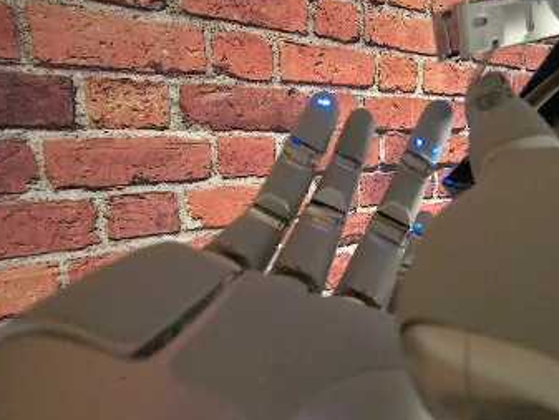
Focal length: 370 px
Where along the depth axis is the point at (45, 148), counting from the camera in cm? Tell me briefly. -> Estimated at 51.9 centimetres.
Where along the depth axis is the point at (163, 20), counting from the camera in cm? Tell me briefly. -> Estimated at 53.2 centimetres.
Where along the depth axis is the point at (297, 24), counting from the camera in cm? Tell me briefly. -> Estimated at 58.4 centimetres.
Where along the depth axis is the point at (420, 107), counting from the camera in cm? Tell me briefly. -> Estimated at 68.5 centimetres.
